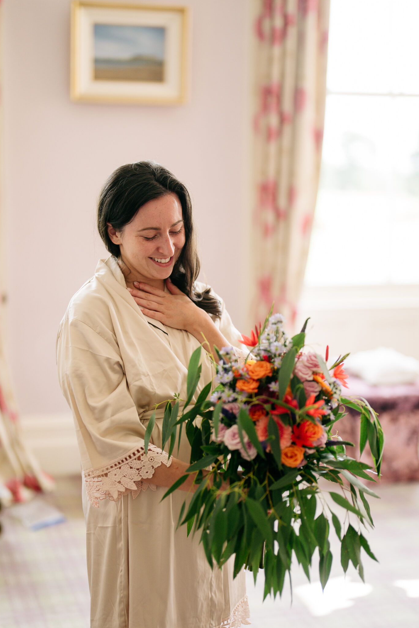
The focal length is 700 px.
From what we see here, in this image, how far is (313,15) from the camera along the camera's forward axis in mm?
3832

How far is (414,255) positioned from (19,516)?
3.13 m

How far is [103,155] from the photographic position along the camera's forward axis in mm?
3805

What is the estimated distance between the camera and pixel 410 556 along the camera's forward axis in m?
3.14

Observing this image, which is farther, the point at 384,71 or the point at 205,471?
the point at 384,71

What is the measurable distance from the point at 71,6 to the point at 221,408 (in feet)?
9.79

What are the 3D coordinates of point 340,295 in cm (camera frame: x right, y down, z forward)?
(88, -13, 473)

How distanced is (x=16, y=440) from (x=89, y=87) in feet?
6.30

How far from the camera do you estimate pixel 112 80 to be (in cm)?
371

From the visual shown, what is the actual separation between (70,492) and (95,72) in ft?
7.36

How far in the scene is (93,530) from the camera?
1616 millimetres

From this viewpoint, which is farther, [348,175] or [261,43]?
[348,175]

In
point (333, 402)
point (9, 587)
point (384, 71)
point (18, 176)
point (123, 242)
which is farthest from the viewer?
point (384, 71)

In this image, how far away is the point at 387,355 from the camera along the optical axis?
4189 mm

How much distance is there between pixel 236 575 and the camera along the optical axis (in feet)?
4.25

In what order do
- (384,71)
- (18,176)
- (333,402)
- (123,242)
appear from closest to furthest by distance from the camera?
(333,402), (123,242), (18,176), (384,71)

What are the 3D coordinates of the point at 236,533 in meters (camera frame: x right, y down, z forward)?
(0.05, 0.40, 1.28)

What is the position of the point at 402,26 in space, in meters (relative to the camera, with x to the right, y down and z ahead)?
(1.24, -1.85, 4.54)

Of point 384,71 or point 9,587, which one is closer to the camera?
point 9,587

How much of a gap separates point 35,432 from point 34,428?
0.09 feet

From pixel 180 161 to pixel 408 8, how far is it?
1.91m

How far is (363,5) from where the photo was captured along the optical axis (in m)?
4.43

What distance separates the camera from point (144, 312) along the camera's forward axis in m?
1.66
